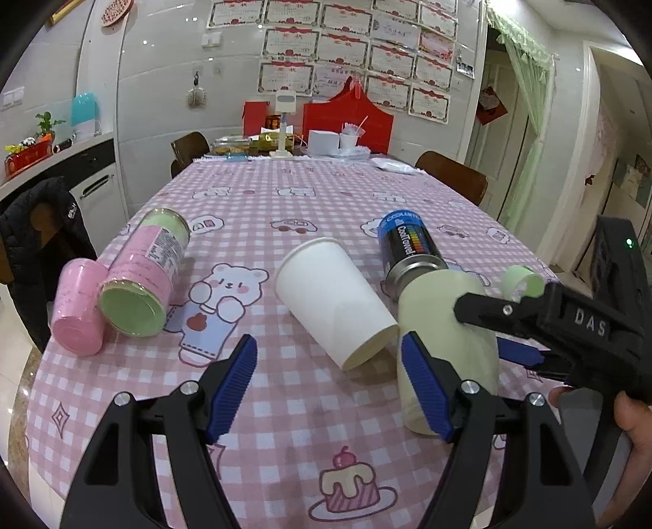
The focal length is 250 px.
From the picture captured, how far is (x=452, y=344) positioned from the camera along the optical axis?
0.132m

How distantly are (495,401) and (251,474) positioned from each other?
14.0cm

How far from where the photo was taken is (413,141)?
50.25 inches

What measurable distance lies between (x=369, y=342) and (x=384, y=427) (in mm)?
65

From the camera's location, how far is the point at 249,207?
408 millimetres

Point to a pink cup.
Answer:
(78, 309)

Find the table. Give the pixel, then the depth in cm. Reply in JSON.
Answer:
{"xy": [285, 204], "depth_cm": 43.5}

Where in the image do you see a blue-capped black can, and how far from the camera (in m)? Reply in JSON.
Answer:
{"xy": [408, 252], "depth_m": 0.226}

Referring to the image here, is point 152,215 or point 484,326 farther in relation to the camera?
point 152,215

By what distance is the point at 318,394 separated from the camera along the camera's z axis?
0.167 m

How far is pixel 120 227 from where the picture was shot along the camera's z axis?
3.588ft

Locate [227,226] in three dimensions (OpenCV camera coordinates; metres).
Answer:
(-0.149, -0.068, 0.347)

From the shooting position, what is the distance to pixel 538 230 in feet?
5.253

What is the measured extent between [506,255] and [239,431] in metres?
0.503

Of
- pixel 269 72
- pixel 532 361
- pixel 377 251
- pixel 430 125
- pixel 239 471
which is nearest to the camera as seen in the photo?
pixel 239 471

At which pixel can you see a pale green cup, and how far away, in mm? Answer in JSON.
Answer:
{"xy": [448, 326], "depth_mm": 142}

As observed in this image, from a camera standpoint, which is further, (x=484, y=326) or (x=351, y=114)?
(x=351, y=114)

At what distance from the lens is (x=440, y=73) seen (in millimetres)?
1010

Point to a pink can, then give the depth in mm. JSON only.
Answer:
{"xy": [143, 277], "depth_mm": 155}

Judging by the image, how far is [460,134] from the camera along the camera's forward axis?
1.276 m

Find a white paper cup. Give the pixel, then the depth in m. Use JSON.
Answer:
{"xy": [334, 297], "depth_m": 0.175}

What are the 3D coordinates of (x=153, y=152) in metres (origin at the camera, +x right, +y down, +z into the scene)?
(-0.950, -0.654, 1.005)

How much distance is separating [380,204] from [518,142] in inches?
82.87
